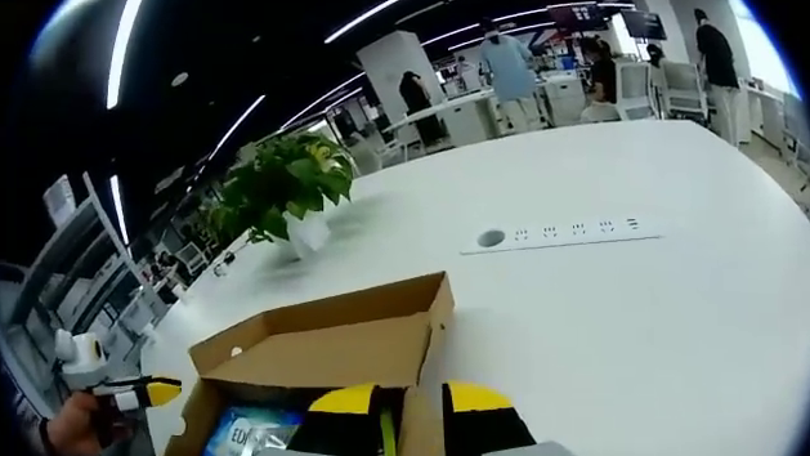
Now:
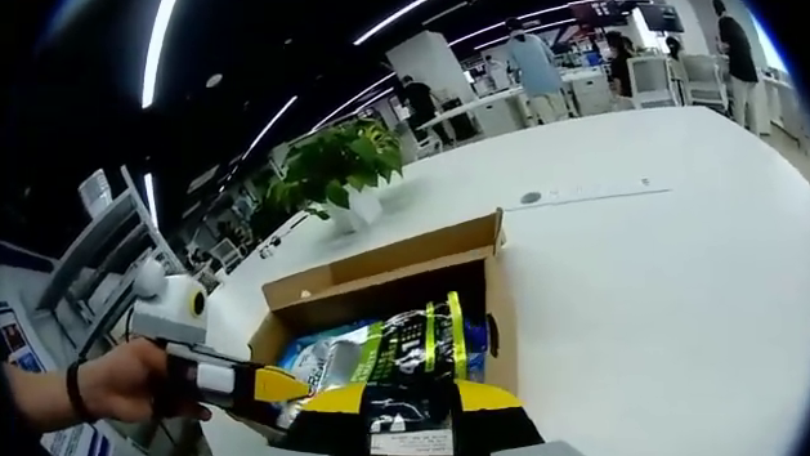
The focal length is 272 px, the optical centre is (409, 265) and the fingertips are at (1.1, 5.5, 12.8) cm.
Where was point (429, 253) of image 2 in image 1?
[362, 313]
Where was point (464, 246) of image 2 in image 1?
[399, 310]
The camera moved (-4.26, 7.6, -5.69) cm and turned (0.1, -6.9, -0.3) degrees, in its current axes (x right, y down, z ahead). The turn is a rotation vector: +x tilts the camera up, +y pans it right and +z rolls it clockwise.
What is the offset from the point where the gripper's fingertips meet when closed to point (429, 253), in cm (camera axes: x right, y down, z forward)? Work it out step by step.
In image 1: (362, 313)
Lens distortion: small
With the camera's turn undone = (362, 313) rotated by (-0.1, 6.9, 0.3) degrees = (395, 313)
Parallax in y = 313 - 253 = 60 px
Pixels from centre = 313 - 265 = 48 px
Depth = (focal length · move down - pixels from centre · move ahead) / parallax = (272 · 7.6 - 48 · (-5.69)) / 60 = (2067.2 - (-273.12)) / 60 = 2340.32 / 60 = 39.0 cm
Right of the camera = (x - centre x) · depth / focal length = (429 - 409) · 39.0 / 272 = 2.9 cm
Down from the camera = (y - centre y) · depth / focal length = (253 - 265) · 39.0 / 272 = -1.7 cm
Offset = (right, down, depth) - fingertips = (2.9, -1.7, 39.0) - (1.1, 5.5, 12.8) = (1.8, -7.2, 26.2) cm
Is that point where the fingertips would close? no
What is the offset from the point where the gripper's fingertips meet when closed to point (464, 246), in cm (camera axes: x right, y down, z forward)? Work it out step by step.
In image 1: (399, 310)
Lens distortion: small
With the camera's turn undone = (399, 310) rotated by (-0.1, 6.9, 0.3) degrees = (432, 311)
Parallax in y = 311 - 246 = 65 px
Pixels from centre = 311 - 265 = 46 px
Depth = (focal length · move down - pixels from centre · move ahead) / parallax = (272 · 7.6 - 46 · (-5.69)) / 65 = (2067.2 - (-261.74)) / 65 = 2328.94 / 65 = 35.8 cm
Right of the camera = (x - centre x) · depth / focal length = (464 - 409) · 35.8 / 272 = 7.2 cm
Down from the camera = (y - centre y) · depth / focal length = (246 - 265) · 35.8 / 272 = -2.5 cm
Offset = (right, down, depth) - fingertips = (7.2, -2.5, 35.8) - (1.1, 5.5, 12.8) = (6.1, -8.0, 23.0) cm
Is that point where the fingertips would close? no
